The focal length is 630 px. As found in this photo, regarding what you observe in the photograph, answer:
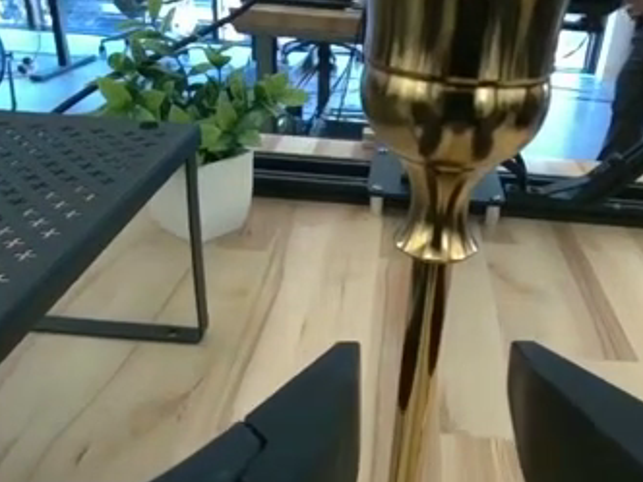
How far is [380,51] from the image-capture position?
0.250 ft

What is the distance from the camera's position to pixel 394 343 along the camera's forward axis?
409 millimetres

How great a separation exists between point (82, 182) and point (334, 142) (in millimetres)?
524

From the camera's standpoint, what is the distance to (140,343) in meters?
0.409

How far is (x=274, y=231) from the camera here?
559mm

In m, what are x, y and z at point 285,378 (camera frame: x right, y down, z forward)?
(-0.021, 0.083, 0.378)

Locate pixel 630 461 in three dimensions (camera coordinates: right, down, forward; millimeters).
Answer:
(32, 23, 60)

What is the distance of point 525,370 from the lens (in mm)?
91

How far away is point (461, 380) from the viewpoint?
37.6 centimetres

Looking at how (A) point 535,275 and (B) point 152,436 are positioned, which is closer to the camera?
(B) point 152,436

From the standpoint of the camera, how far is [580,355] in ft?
1.306

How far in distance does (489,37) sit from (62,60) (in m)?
4.524

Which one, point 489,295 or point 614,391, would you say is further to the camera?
point 489,295

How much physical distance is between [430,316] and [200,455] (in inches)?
1.56

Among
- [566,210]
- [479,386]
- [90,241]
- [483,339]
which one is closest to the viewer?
[90,241]

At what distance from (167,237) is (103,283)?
0.081 meters

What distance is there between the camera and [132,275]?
0.483m

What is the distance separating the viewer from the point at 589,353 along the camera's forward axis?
1.314ft

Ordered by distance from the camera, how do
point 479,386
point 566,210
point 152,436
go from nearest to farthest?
1. point 152,436
2. point 479,386
3. point 566,210

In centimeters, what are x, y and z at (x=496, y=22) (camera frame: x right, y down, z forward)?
(1.9, -2.4, 6.8)

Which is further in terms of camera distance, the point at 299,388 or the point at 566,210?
the point at 566,210

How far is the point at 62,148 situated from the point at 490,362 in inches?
10.71

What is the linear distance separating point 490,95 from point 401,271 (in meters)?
0.429
